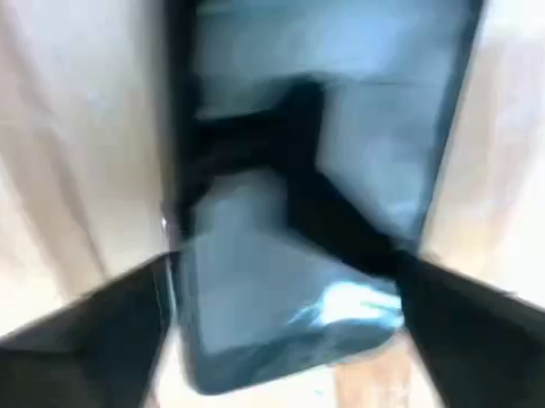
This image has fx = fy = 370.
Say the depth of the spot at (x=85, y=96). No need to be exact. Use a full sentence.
The z-distance from the camera to the spot at (x=85, y=96) is 11 cm.
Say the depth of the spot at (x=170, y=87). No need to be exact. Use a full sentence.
The z-distance from the camera to the spot at (x=170, y=87) is 10 cm.
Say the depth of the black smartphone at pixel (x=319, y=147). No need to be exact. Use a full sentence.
The z-distance from the camera to the black smartphone at pixel (x=319, y=147) is 11 cm.
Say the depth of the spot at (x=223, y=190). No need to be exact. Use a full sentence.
The z-distance from the camera to the spot at (x=223, y=190) is 11 cm.
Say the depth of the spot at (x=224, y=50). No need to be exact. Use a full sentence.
The z-distance from the camera to the spot at (x=224, y=50) is 10 cm.
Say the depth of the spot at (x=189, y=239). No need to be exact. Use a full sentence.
The z-distance from the camera to the spot at (x=189, y=239) is 12 cm.
